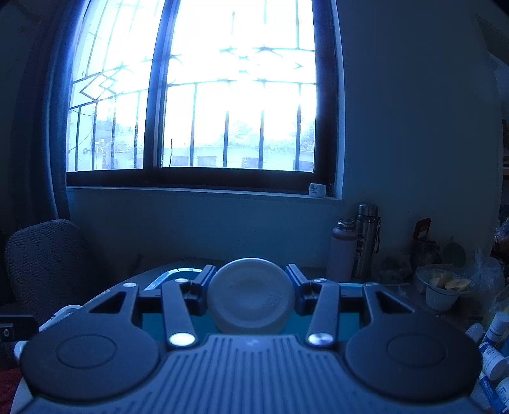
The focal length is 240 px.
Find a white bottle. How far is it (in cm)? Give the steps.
Position in the image: (251, 297)
Opposite edges: (206, 296), (295, 296)
Size in pixels = 295 - 206 = 89 px
Physical size ≈ 4.0 cm
Distance = focal length * physical size / size in pixels = 240 * 4.0 / 89 = 10.8 cm
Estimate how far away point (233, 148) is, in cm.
87.8
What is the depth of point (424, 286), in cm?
50.9
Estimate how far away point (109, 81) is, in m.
0.84
